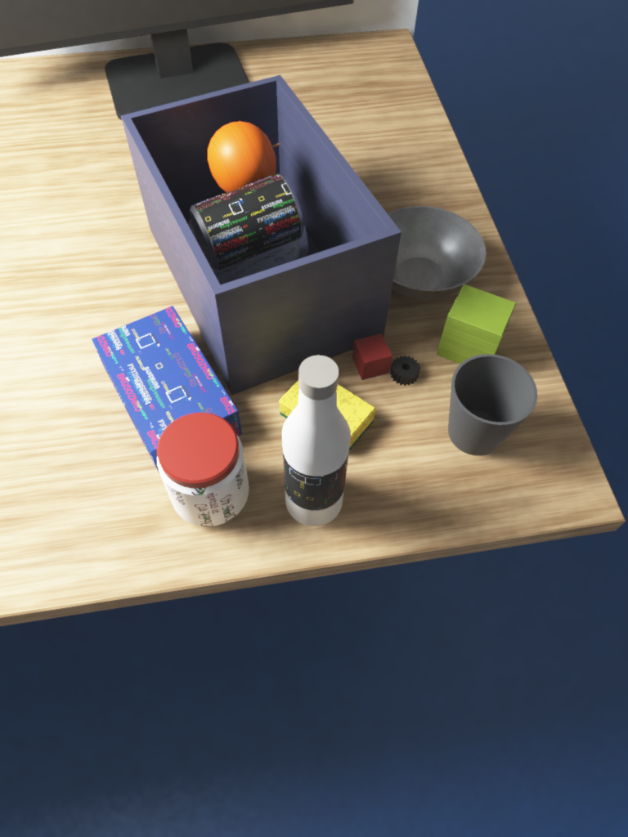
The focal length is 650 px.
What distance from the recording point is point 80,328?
0.80 meters

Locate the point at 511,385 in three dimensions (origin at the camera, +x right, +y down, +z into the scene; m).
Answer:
(0.210, -0.035, 0.694)

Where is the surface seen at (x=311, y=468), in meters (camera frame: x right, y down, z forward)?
(-0.002, 0.043, 0.563)

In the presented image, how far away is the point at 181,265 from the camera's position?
745mm

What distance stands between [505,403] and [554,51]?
2.44 m

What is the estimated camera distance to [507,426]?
25.29 inches

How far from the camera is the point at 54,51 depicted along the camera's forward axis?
3.637ft

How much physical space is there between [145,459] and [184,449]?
0.13m

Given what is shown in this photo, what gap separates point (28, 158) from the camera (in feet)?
3.18

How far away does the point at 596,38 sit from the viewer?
261.8cm

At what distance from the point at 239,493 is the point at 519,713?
971 millimetres

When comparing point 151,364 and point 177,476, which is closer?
point 177,476

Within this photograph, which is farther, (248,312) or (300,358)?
(300,358)

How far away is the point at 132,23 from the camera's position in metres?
0.97

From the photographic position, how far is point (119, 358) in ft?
2.36

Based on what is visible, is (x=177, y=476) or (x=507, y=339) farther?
(x=507, y=339)

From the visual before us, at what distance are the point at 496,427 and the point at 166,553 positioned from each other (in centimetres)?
35.1
